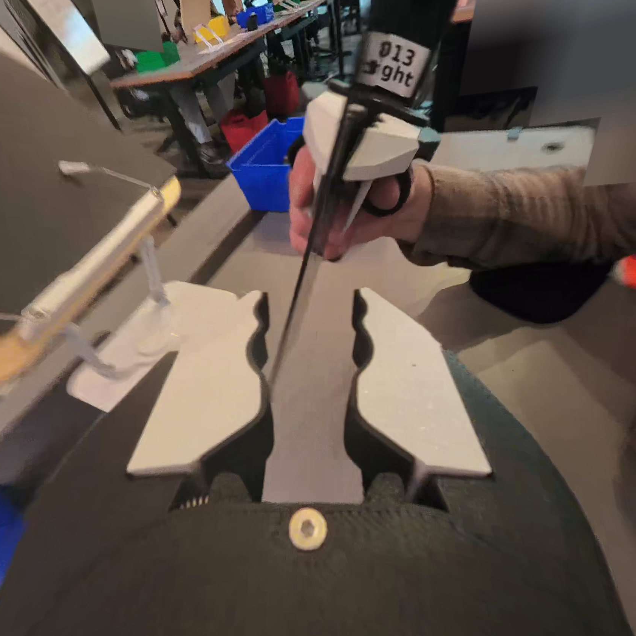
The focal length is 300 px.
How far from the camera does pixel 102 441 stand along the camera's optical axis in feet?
0.21

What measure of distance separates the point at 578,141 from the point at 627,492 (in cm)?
64.3

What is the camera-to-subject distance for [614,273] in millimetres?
399

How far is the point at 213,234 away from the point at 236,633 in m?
0.64

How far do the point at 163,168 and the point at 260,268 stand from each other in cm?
19.7

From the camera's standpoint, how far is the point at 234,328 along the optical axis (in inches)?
3.95

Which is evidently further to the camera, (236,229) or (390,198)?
(236,229)

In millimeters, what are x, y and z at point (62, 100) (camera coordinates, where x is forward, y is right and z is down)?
(354, -306, -260)

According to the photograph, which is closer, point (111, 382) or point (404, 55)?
point (404, 55)

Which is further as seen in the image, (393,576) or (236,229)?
(236,229)

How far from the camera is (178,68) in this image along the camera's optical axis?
1.95 metres

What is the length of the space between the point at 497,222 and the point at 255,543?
360mm

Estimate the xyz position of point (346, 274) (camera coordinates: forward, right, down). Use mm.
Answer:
(478, 43, -68)

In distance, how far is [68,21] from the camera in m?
1.17

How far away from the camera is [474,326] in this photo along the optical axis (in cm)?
38.5

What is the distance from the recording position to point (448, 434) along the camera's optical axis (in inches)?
2.72

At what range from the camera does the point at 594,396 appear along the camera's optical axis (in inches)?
12.34
